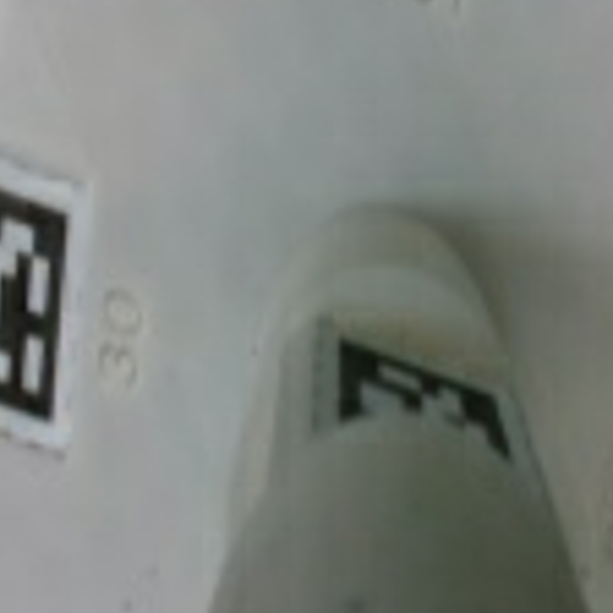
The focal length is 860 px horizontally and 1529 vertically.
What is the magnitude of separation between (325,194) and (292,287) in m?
0.010

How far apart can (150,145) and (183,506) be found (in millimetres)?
35

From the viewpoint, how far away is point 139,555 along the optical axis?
5.84 inches

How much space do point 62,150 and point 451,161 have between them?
0.062 meters

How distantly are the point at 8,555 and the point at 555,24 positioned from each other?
10.3 centimetres

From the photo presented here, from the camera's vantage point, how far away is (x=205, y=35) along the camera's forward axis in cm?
13.6

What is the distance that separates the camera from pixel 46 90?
0.139m

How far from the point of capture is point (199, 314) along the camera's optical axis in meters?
0.142

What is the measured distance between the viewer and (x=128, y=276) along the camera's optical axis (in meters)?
0.142

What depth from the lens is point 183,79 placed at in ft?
0.451

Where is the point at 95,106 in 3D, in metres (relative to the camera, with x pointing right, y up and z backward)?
(-0.033, 0.018, -0.139)

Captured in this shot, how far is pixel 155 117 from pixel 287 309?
28 mm

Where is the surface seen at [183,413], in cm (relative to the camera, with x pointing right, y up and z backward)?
(-2.0, -1.0, -14.5)

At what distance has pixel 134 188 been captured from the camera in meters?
0.140

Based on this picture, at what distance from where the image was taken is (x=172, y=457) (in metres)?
0.146

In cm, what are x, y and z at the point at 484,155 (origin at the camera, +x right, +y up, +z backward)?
(2.8, 1.3, -13.6)

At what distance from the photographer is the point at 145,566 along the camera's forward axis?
0.149 m

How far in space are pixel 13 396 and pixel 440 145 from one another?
0.074 metres
